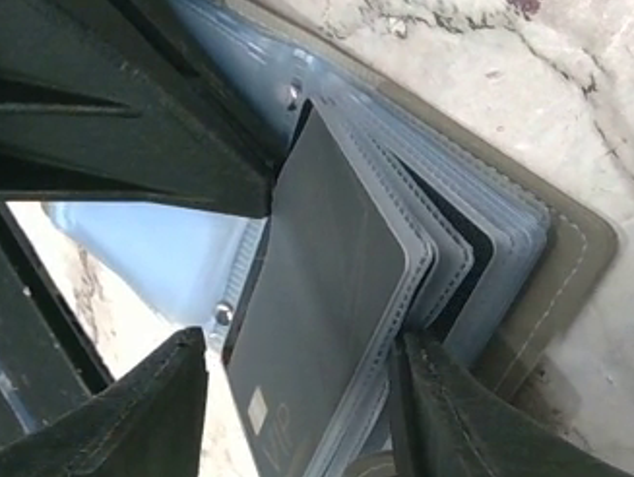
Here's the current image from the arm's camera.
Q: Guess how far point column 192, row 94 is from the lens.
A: 16.3 cm or so.
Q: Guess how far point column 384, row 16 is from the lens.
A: 15.7 cm or so.
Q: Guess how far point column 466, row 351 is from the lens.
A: 15.7 cm or so.
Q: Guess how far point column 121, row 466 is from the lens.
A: 8.8 cm or so.
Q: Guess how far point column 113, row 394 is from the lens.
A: 10.9 cm or so.
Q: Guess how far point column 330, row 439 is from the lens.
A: 15.7 cm or so.
